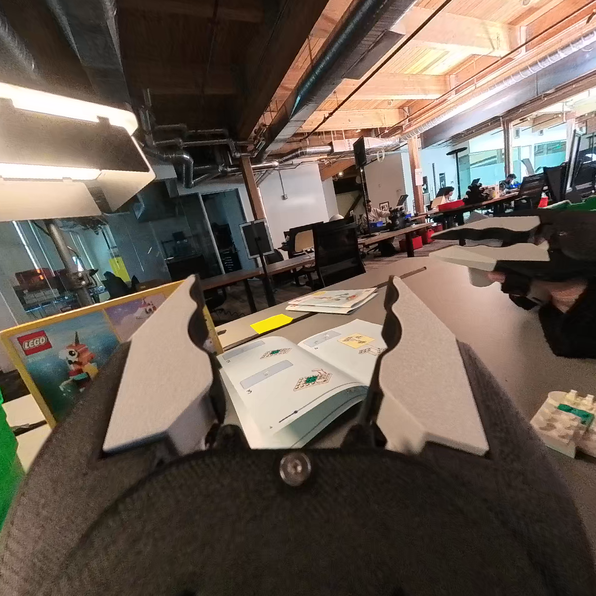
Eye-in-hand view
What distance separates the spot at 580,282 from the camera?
approximately 24.3 cm
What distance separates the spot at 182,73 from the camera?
approximately 334.1 cm
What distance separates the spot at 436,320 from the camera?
approximately 9.6 cm
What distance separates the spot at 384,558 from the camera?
approximately 4.0 cm
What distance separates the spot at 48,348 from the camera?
approximately 25.9 cm
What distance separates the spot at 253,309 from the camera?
approximately 272.8 cm
